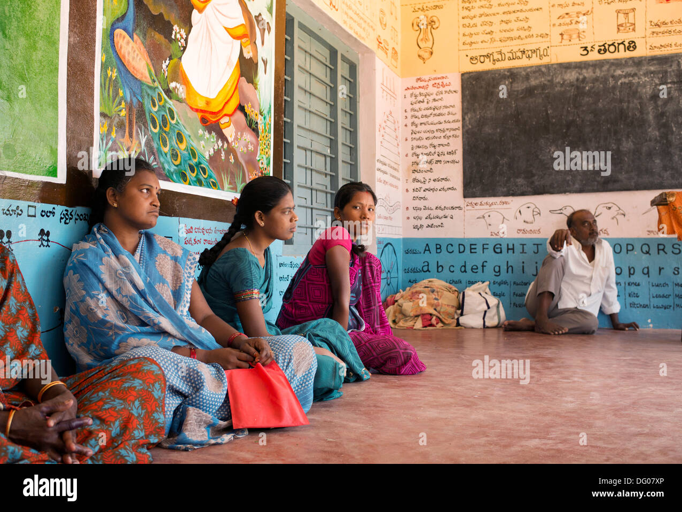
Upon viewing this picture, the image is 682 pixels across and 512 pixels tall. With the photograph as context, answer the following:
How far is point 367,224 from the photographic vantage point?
11.4ft

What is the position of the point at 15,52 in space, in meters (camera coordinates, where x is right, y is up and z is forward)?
(-1.16, 0.72, 2.14)

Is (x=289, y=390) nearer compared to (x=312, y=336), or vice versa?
(x=289, y=390)

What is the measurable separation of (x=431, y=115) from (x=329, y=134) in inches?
67.3

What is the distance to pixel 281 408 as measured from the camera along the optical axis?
2.17 metres

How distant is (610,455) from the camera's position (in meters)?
1.83

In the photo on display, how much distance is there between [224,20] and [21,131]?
1.72m

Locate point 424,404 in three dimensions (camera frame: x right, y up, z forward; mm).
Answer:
(361, -645, 2592)

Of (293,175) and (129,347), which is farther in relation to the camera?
(293,175)

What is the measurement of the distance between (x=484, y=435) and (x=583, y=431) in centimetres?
37

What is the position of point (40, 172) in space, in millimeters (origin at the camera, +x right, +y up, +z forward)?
(-1116, 309, 2231)

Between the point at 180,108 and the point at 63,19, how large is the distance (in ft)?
2.71

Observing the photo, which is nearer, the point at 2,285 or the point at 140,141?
the point at 2,285

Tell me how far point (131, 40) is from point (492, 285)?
4648mm

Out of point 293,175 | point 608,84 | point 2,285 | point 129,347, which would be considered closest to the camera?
point 2,285

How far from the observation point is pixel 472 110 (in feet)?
21.3

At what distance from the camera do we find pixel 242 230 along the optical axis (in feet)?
9.61

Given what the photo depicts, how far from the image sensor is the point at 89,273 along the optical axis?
217 centimetres

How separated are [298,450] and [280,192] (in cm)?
131

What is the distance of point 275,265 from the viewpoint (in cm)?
423

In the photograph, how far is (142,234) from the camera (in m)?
2.43

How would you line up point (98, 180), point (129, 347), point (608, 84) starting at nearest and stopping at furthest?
point (129, 347), point (98, 180), point (608, 84)

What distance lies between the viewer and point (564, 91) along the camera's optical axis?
6170 mm
